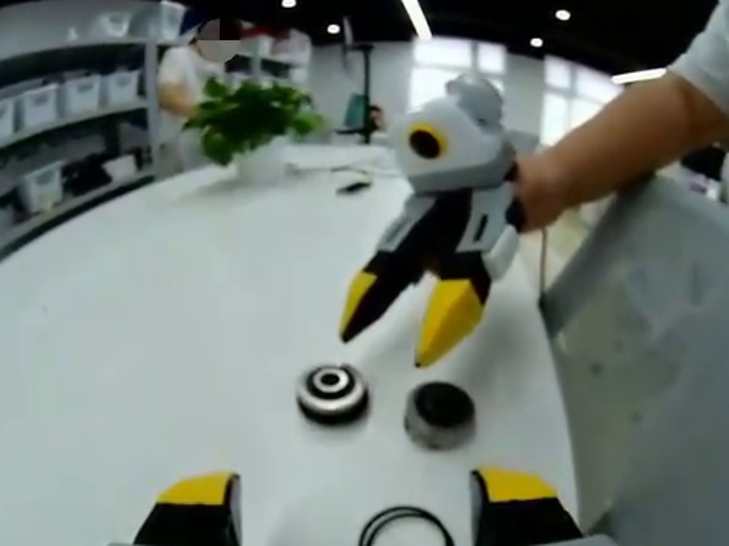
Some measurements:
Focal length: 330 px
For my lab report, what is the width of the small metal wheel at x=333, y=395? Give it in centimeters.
About 4.2 cm.
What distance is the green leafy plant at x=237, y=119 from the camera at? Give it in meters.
About 0.640 m.
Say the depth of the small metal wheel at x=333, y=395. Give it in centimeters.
About 18.9 cm.
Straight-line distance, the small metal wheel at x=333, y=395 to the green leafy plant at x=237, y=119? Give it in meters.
About 0.739 m.
